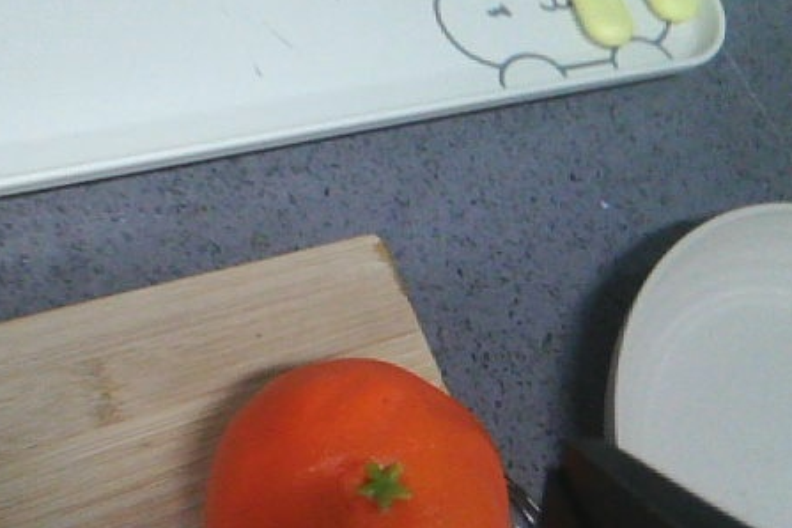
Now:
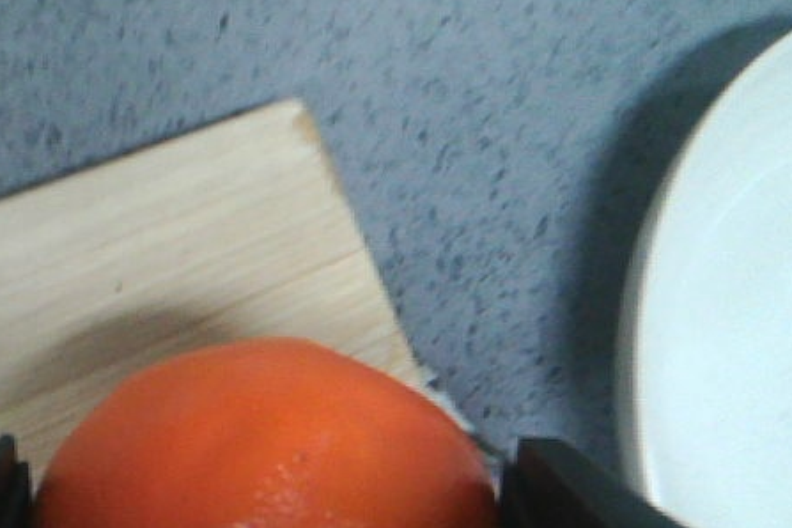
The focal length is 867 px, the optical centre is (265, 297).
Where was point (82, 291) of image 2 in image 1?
[235, 335]
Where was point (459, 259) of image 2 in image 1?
[487, 355]
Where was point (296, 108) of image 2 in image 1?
[375, 239]
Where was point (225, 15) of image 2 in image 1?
[328, 188]
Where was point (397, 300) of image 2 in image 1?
[443, 374]
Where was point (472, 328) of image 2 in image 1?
[497, 403]
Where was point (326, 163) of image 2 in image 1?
[394, 273]
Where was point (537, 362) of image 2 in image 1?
[548, 433]
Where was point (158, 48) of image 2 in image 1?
[284, 204]
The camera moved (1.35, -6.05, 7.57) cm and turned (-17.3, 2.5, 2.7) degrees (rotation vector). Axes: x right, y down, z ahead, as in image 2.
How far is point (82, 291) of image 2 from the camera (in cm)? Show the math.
Same point in image 1: (235, 335)
Lens distortion: small
Without the rotation = (235, 335) rotated by (17.3, -2.5, -2.7) degrees = (191, 70)
Parallax in y = 70 - 291 = -221 px
Pixels from centre = 70 - 297 = -227 px
Depth = (focal length · move down - pixels from centre · move ahead) / parallax = (867 · (-6.05) - (-227) · 7.57) / (-221) = (-5245.35 - (-1718.39)) / (-221) = -3526.96 / (-221) = 16.0 cm
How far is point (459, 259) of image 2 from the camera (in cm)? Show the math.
Same point in image 1: (487, 355)
Lens distortion: small
Without the rotation = (487, 355) rotated by (17.3, -2.5, -2.7) degrees = (449, 80)
Parallax in y = 80 - 259 = -179 px
Pixels from centre = 80 - 297 = -217 px
Depth = (focal length · move down - pixels from centre · move ahead) / parallax = (867 · (-6.05) - (-217) · 7.57) / (-179) = (-5245.35 - (-1642.69)) / (-179) = -3602.66 / (-179) = 20.1 cm
